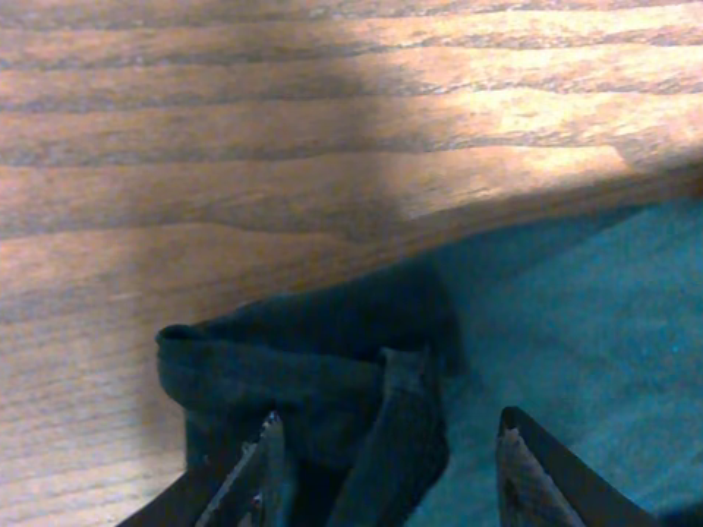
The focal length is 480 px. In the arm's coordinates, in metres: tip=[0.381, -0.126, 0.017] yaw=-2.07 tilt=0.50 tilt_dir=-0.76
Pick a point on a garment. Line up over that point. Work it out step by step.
Garment: at (642, 322)
Going straight down, the gripper lands at: (365, 407)
Offset right in the picture ~ 0.072 m
Offset up in the picture ~ 0.020 m
Picture right, in the arm's axes = (cos(yaw), sin(yaw)) = (cos(-2.07), sin(-2.07)) = (-0.479, -0.878)
Picture up, in the arm's axes = (-sin(yaw), cos(yaw)) = (0.878, -0.479)
Move = offset right * picture right + offset up * picture up = 0.072 * (-0.479, -0.878) + 0.020 * (0.878, -0.479) = (-0.017, -0.073) m
Goal = tip + move = (0.381, -0.126) + (-0.017, -0.073) = (0.364, -0.199) m
Distance to move = sqrt((-0.017)**2 + (-0.073)**2) = 0.075 m
Lined up before moving (within 0.02 m)? 0.075 >= 0.02, so no
